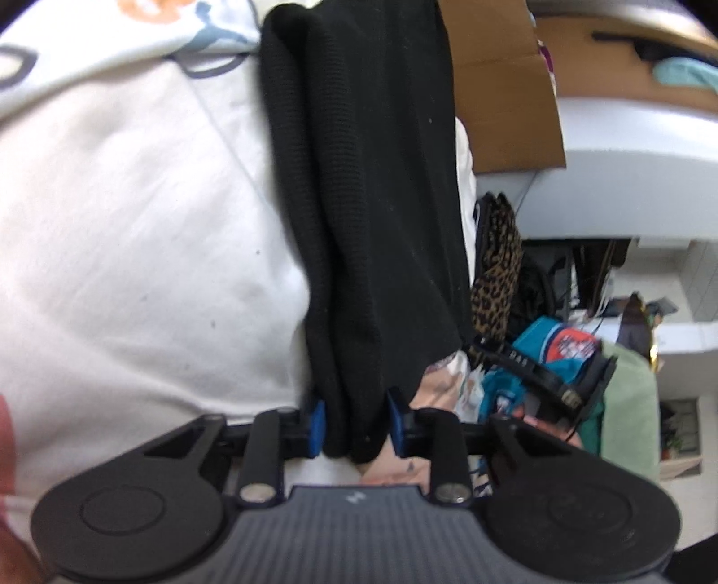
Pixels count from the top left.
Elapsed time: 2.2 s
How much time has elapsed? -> 2.2 seconds
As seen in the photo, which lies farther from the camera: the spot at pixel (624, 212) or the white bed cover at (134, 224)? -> spot at pixel (624, 212)
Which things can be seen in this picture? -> Gripper, black fabric, white fabric, cardboard, leopard-print item
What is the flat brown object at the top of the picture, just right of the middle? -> It is a piece of cardboard.
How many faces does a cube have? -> Six
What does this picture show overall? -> A gripper with blue-tipped fingers is at a piece of folded black fabric lying on white fabric in a cluttered room.
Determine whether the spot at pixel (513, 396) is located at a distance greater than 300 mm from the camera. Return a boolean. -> true
